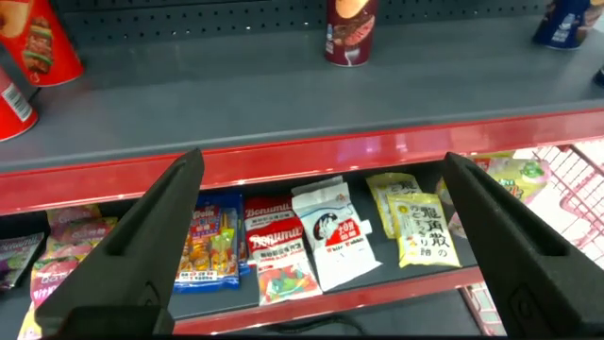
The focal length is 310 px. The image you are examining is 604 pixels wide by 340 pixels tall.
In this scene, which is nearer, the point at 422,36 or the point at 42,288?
the point at 422,36

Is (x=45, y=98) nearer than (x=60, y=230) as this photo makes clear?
Yes

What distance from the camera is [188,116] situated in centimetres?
35.6

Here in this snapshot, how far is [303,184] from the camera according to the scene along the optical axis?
0.807 meters

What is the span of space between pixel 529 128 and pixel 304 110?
0.867 feet

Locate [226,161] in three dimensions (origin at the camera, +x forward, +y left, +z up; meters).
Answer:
(0.315, 0.076, 0.015)

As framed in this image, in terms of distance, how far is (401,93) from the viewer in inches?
15.15

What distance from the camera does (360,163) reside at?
34.1cm

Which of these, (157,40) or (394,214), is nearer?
(157,40)

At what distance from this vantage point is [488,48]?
1.594ft

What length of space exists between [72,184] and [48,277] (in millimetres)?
495

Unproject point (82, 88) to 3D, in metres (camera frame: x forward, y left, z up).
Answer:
(0.412, 0.292, 0.117)

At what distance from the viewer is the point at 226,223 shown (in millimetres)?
715

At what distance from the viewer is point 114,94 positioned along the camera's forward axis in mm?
398

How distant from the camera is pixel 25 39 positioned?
37.4 cm

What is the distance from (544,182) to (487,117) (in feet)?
1.357

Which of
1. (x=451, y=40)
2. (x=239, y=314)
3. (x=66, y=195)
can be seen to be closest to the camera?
(x=66, y=195)

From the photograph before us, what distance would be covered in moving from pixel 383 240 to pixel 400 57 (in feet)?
1.369

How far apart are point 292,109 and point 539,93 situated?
309mm

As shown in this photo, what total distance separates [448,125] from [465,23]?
0.353 m

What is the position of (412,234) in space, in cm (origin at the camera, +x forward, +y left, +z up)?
(69.9, -25.5, -13.4)

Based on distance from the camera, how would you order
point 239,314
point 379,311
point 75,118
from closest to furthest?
point 75,118, point 239,314, point 379,311

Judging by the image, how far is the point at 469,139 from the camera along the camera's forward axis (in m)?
0.349
